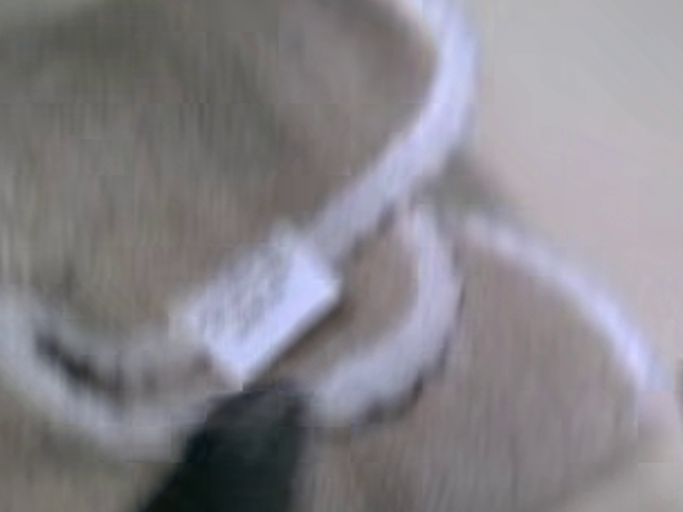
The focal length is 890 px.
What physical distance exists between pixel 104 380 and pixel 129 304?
0.049 feet

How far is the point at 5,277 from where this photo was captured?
0.467 ft

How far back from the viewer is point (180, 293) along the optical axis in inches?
5.70

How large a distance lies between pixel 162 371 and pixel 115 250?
1.02 inches

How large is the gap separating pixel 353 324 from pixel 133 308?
0.119ft

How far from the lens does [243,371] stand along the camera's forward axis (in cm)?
13.7

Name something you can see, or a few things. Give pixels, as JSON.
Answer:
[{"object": "towel", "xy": [219, 378]}]

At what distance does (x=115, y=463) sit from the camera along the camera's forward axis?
0.415 ft

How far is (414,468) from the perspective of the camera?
0.147 metres

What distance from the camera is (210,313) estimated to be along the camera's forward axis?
5.53 inches

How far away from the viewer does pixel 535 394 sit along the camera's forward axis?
16.1cm

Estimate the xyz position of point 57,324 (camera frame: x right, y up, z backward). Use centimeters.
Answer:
(-4.3, -1.1, -13.7)

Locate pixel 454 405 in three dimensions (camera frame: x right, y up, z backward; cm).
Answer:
(2.0, -2.7, -15.5)

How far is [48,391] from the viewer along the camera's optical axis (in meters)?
0.128
